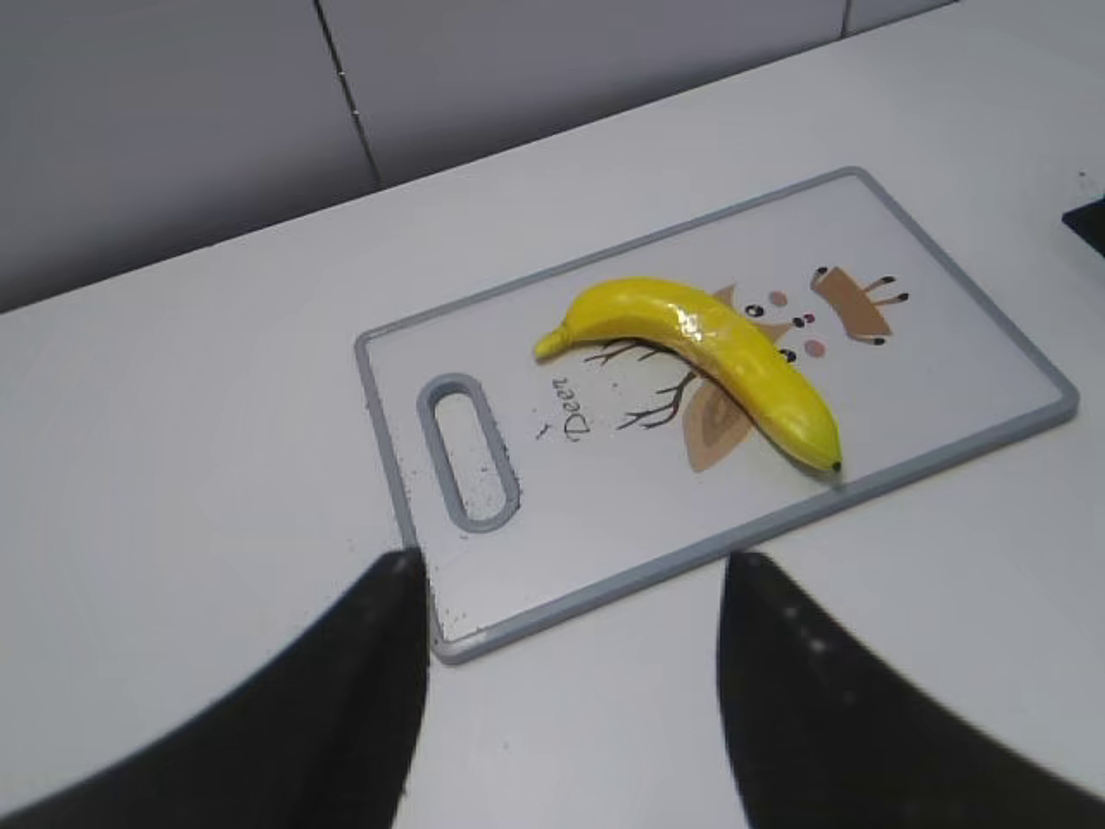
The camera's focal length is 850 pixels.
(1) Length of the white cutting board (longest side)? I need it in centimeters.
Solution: Approximately 35.6 cm
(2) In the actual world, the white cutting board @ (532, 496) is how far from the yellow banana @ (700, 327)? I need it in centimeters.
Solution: Approximately 13.2 cm
